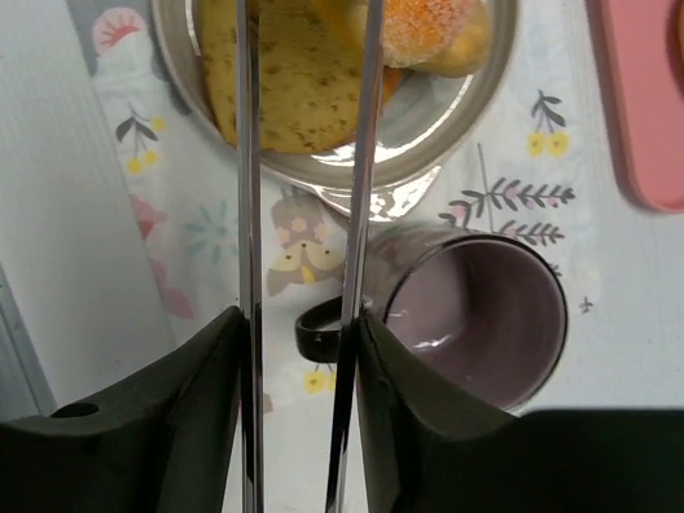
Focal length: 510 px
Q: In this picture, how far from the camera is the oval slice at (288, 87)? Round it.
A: 23 centimeters or so.
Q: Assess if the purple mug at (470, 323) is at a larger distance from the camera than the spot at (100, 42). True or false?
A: True.
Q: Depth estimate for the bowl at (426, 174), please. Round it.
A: Maybe 28 centimeters.
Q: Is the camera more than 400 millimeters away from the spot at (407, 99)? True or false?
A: False.
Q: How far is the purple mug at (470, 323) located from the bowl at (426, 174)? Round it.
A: Roughly 10 centimeters.
